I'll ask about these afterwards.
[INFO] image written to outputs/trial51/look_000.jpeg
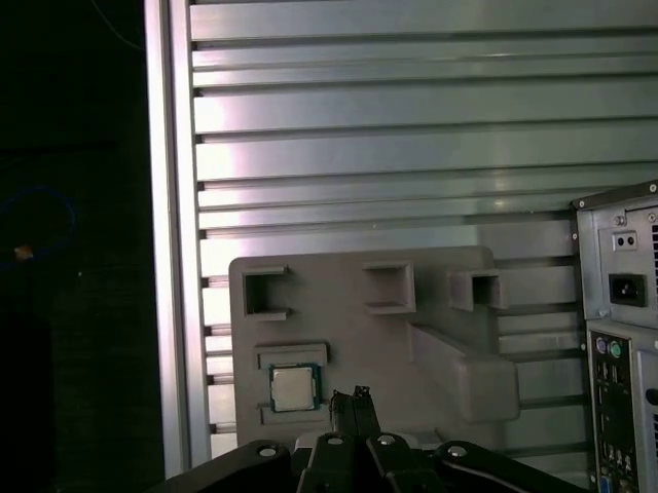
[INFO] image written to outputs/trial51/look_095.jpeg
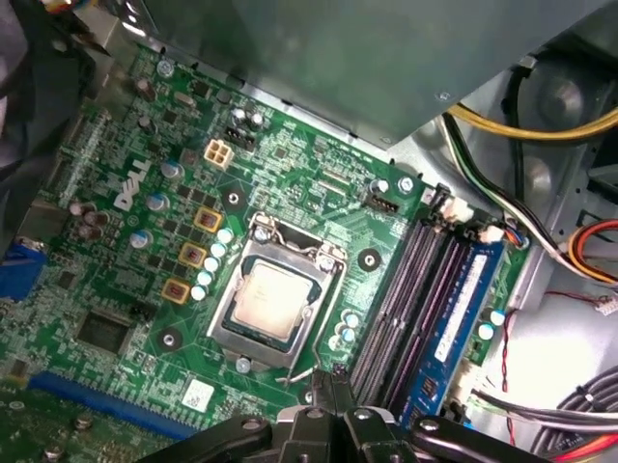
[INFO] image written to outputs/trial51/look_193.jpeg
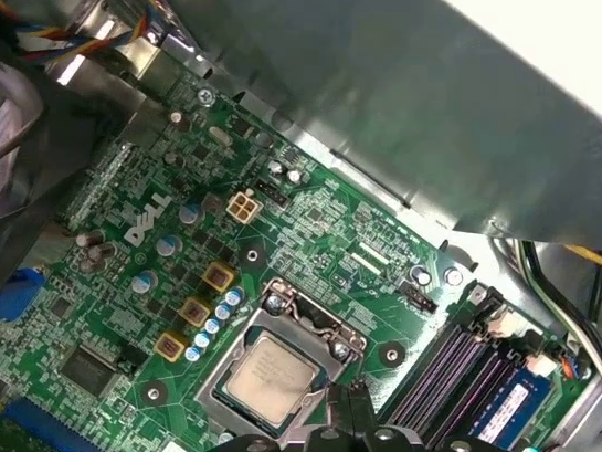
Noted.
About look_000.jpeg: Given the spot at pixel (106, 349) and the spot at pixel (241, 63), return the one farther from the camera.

The spot at pixel (106, 349).

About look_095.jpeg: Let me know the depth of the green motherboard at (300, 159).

About 19.4cm.

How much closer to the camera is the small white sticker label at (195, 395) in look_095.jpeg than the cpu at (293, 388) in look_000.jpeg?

12.9cm.

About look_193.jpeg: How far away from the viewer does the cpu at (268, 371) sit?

About 18.7cm.

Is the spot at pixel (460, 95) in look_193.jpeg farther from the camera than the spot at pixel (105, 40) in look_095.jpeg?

No.

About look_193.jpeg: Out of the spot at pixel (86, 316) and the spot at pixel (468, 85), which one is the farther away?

The spot at pixel (86, 316).

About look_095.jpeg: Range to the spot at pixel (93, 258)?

About 18.1cm.

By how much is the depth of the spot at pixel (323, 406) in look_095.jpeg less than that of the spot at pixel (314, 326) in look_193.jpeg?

7.1cm.

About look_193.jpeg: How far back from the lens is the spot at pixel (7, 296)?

About 17.6cm.

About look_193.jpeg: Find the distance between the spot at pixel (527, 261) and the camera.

About 18.1cm.

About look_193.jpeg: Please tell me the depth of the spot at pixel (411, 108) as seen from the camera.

About 8.7cm.

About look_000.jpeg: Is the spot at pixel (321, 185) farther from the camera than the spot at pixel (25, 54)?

No.

